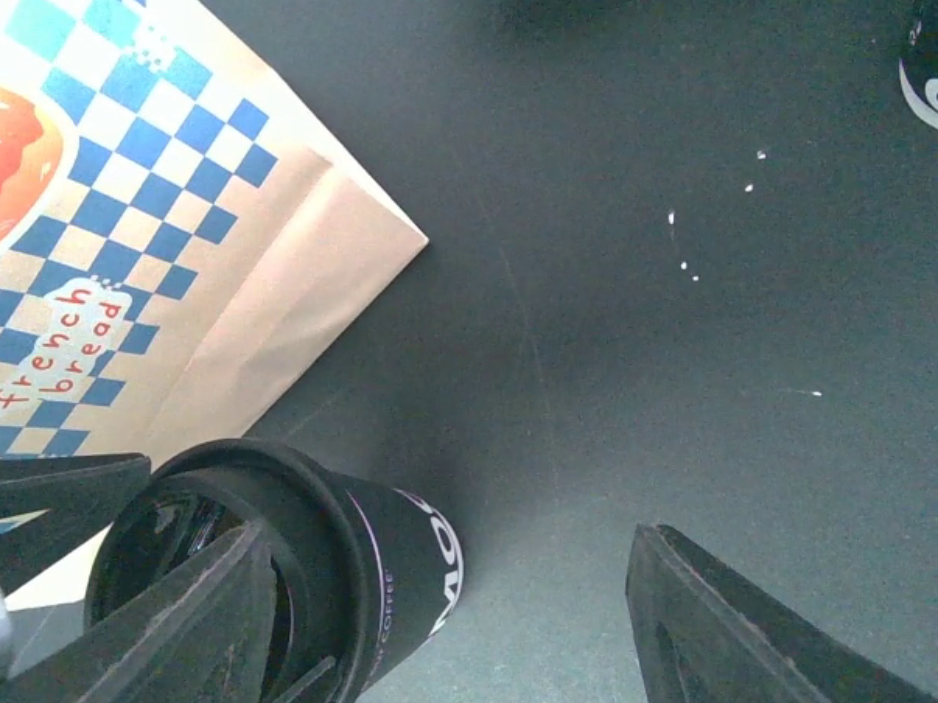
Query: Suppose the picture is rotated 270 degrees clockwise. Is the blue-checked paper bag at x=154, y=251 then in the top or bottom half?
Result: bottom
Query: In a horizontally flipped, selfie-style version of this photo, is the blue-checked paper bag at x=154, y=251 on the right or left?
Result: right
